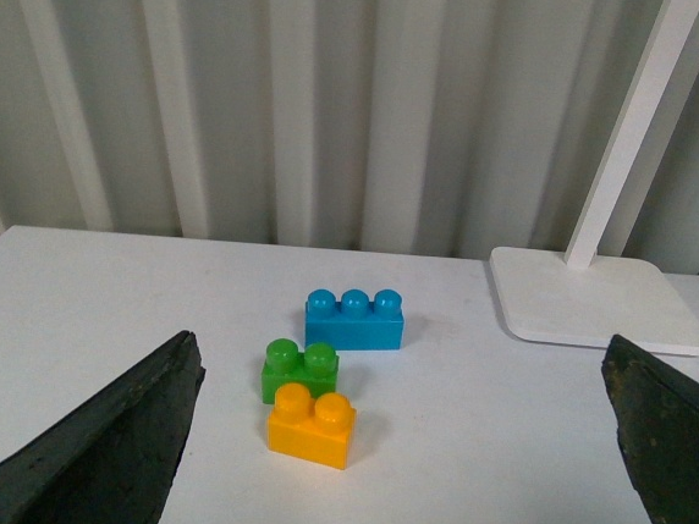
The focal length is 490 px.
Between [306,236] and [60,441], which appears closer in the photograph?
[60,441]

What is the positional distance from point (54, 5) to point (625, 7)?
2.103 ft

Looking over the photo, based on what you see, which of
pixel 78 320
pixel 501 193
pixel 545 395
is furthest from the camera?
pixel 501 193

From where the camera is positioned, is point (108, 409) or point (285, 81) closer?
point (108, 409)

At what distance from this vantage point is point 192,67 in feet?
1.872

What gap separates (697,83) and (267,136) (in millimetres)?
539

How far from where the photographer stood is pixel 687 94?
54.3 cm

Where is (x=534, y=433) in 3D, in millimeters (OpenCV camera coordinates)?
(161, 148, 422)

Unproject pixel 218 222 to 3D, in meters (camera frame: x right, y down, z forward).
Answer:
(-0.187, -0.056, 0.696)

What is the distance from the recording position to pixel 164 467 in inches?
3.35

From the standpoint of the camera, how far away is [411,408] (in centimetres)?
43.7

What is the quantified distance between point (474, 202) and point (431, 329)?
0.226 meters

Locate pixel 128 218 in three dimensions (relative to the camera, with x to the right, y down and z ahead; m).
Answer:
(-0.329, -0.066, 0.725)

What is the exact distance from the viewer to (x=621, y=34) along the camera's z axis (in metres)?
0.554

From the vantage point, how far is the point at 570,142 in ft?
2.031

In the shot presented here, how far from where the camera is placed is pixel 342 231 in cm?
72.4

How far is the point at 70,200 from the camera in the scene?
28.16 inches

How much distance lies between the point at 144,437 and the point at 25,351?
492mm

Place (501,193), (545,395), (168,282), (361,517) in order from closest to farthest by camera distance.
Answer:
(361,517), (545,395), (168,282), (501,193)

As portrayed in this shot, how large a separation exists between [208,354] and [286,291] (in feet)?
0.418

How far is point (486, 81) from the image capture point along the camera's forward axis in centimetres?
59.2

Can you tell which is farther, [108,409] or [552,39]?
[552,39]

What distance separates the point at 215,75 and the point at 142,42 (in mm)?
98
